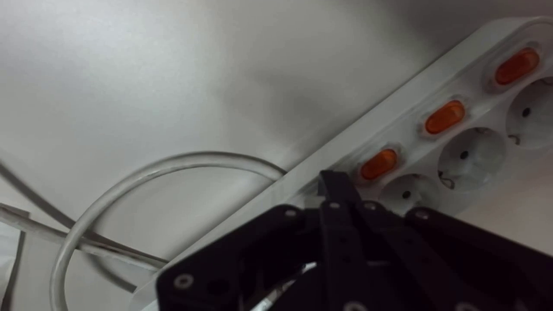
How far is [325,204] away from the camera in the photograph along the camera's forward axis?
130 mm

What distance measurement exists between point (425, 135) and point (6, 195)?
0.898ft

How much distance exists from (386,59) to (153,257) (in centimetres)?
21.9

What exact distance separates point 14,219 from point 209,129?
0.448 ft

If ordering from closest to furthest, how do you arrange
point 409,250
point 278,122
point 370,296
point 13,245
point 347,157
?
point 370,296, point 409,250, point 347,157, point 278,122, point 13,245

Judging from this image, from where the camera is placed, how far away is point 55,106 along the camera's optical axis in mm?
196

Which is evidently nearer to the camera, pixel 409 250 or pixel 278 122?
pixel 409 250

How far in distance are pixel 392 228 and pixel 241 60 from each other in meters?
0.132

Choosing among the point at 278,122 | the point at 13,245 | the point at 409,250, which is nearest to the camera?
the point at 409,250

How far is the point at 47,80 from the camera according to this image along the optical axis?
190 mm

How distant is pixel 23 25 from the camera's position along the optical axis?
178mm

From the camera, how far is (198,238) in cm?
24.0

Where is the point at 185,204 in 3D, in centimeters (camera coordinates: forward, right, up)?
(22.8, -6.6, -3.4)

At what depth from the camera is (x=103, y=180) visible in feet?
0.714

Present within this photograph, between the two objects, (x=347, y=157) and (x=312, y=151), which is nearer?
(x=347, y=157)

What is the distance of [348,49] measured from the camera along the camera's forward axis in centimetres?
19.1

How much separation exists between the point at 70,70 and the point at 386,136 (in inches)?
7.38

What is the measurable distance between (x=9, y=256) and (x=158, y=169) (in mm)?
137

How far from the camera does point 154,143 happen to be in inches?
8.22

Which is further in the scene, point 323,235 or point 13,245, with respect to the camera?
point 13,245

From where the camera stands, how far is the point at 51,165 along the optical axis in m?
0.212

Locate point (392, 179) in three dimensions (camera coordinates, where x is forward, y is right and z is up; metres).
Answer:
(0.179, 0.064, -0.012)

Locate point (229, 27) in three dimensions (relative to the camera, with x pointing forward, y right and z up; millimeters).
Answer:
(183, -28, 75)
